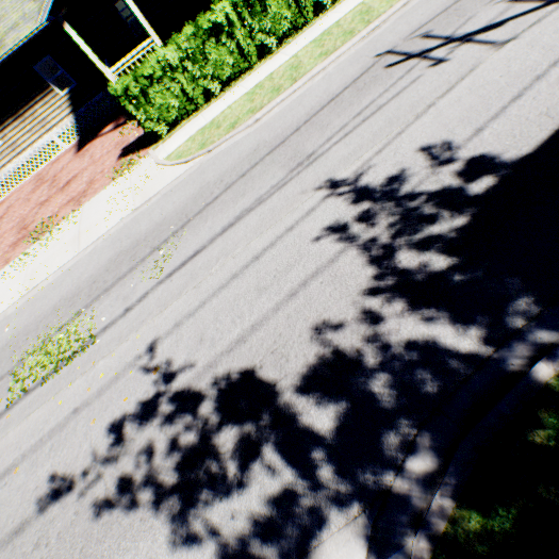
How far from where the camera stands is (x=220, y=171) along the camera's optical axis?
873cm

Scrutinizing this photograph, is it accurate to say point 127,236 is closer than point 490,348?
No

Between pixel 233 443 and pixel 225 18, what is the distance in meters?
12.4

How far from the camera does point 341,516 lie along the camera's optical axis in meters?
3.38

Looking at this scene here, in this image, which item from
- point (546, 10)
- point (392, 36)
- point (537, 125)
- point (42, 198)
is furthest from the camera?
point (42, 198)

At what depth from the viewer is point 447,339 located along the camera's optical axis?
12.4 ft

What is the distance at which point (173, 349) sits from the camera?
5.91 meters

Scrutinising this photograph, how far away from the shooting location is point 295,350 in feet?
15.3

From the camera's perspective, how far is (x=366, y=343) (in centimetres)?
421

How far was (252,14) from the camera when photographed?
10976 mm

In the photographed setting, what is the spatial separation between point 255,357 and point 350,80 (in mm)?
7144

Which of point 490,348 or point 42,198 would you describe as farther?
point 42,198

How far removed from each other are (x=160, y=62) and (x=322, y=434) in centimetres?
1226

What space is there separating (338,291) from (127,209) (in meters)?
7.90

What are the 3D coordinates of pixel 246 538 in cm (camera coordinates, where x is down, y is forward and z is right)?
(270, 373, -33)

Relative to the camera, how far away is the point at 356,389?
13.0 feet

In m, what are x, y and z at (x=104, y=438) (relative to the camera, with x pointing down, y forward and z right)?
(2.45, 5.57, -2.69)

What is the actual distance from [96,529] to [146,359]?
2.33 meters

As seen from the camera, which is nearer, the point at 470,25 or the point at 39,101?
the point at 470,25

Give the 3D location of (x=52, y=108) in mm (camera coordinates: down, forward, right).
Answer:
(-9144, 18341, -11976)

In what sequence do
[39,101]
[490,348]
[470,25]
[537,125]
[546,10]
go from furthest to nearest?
[39,101]
[470,25]
[546,10]
[537,125]
[490,348]

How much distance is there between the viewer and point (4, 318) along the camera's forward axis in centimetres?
1015

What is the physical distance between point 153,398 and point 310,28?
40.8 ft
